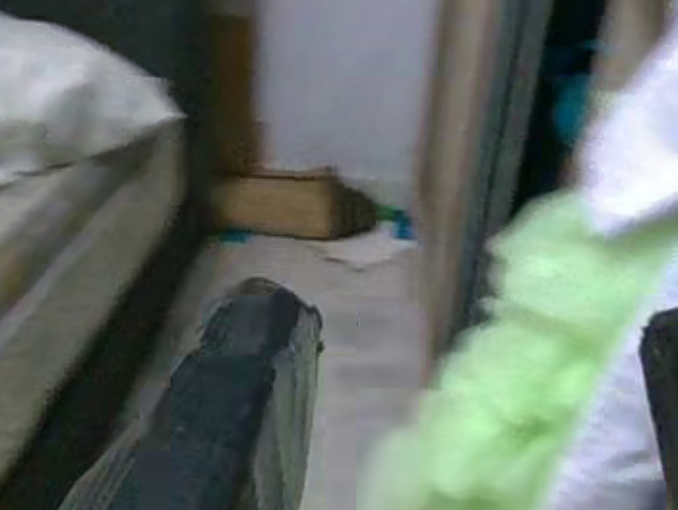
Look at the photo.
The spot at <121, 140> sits 108.8 cm from the camera.
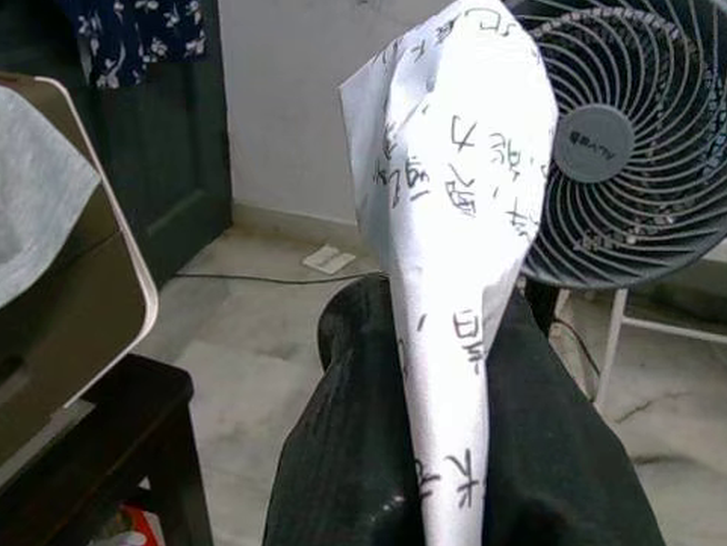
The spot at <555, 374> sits 7.0 cm from the camera.
